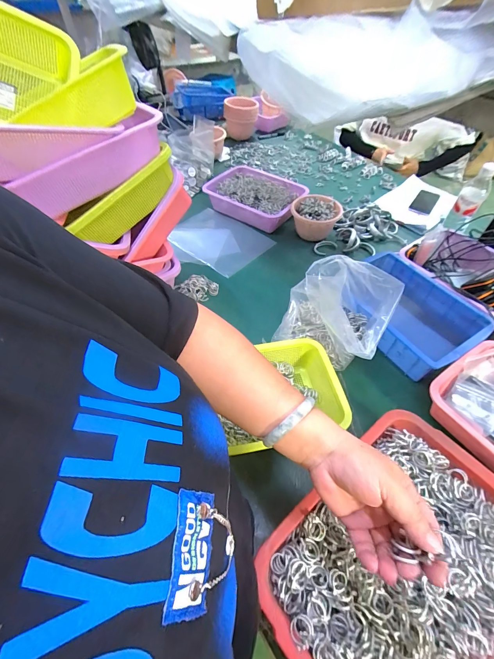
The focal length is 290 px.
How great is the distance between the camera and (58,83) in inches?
20.46

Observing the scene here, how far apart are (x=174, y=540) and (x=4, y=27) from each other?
0.765 meters

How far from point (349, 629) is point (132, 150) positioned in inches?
28.78

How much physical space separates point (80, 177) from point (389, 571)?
0.641 meters

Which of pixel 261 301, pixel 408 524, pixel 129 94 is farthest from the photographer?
pixel 261 301

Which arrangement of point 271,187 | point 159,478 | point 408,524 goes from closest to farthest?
point 159,478 → point 408,524 → point 271,187

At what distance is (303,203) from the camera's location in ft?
2.884

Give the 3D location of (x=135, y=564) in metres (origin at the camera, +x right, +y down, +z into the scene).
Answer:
(-0.050, 0.105, 0.131)

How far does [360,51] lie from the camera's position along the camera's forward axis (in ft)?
1.407

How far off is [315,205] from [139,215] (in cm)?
52.2

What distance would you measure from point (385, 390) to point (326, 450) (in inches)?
16.34

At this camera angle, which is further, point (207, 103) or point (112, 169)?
point (207, 103)

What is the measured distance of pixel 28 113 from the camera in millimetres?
496

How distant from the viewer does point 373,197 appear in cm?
103.4

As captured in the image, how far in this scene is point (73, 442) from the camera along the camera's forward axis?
0.133 m

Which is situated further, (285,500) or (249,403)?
(285,500)

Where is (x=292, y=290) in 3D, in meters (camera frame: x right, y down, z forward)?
(0.091, -0.079, 0.593)

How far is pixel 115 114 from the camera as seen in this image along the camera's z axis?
1.630 ft

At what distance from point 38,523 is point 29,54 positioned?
0.717 metres

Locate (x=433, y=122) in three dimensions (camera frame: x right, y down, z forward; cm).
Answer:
(72.5, -80.2, 113.9)

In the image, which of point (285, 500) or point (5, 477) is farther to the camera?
point (285, 500)

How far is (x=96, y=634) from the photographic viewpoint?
0.361 ft

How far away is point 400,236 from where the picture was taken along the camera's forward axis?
3.013 ft
